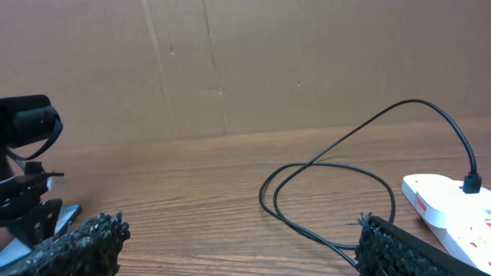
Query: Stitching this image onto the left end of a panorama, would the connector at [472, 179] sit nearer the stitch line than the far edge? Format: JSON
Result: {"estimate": "yes"}
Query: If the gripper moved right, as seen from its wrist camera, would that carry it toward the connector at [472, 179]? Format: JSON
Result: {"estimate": "yes"}
